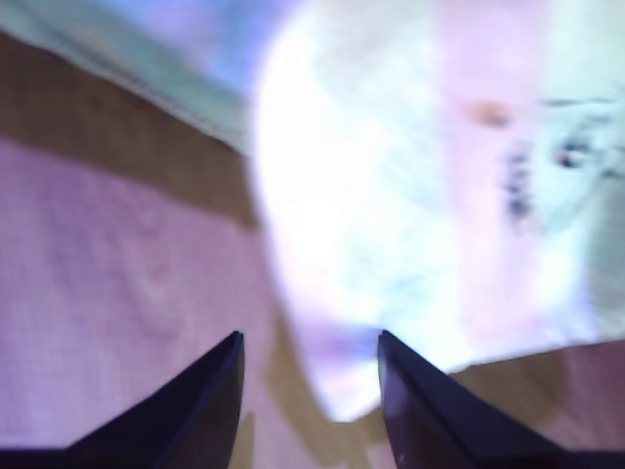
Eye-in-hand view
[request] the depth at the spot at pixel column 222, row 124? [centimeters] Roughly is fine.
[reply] 25 cm.
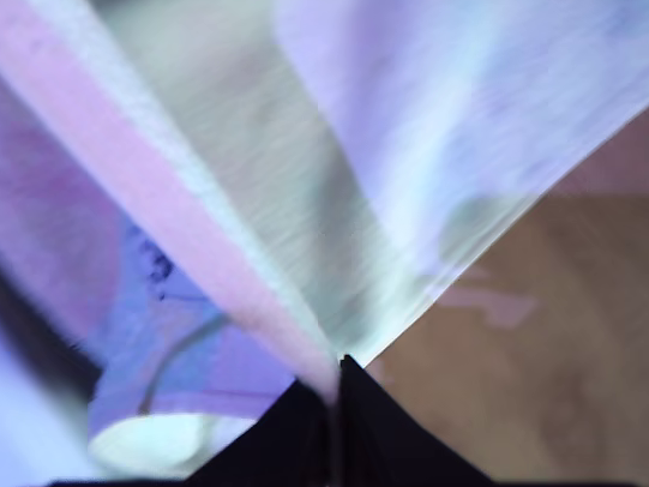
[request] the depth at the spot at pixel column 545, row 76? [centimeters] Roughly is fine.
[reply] 20 cm.
